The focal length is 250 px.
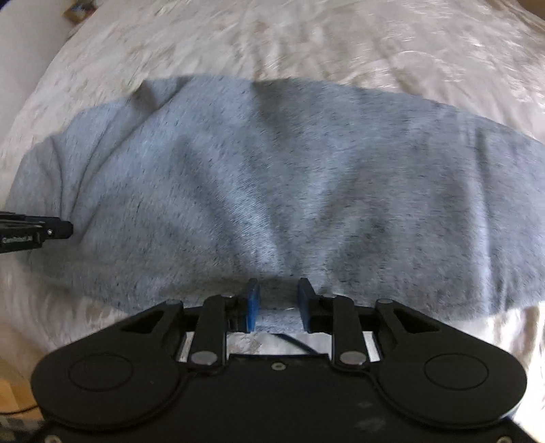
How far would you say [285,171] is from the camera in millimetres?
193

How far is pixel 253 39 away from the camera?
0.25m

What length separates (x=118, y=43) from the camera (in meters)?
0.35

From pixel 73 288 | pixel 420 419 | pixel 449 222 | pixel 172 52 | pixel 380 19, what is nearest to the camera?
pixel 420 419

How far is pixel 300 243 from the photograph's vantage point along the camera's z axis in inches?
6.99

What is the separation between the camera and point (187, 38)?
284mm

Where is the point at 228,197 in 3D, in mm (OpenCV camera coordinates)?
(-36, -22, 193)

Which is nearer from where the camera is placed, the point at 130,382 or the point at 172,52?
the point at 130,382

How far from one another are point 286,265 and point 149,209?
4.96 inches

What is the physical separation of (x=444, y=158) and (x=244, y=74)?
211mm

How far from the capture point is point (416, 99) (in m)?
0.19

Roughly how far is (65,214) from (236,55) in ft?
0.89

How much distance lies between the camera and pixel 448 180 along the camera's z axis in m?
0.17

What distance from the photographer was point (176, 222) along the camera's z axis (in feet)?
0.64

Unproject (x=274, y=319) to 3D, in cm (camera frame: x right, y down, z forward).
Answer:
(-0.1, 5.5, 14.4)

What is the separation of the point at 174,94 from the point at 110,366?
27.0 centimetres

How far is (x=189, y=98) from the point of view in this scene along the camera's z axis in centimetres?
22.6

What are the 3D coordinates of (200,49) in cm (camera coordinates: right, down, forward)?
(-9.9, -23.2, 26.7)

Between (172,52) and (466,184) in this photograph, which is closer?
(466,184)

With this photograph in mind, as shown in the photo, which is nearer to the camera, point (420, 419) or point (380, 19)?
point (420, 419)

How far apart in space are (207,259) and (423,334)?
0.15 metres

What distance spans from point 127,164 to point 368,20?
0.34 m

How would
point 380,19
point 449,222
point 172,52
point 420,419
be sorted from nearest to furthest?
1. point 420,419
2. point 449,222
3. point 380,19
4. point 172,52
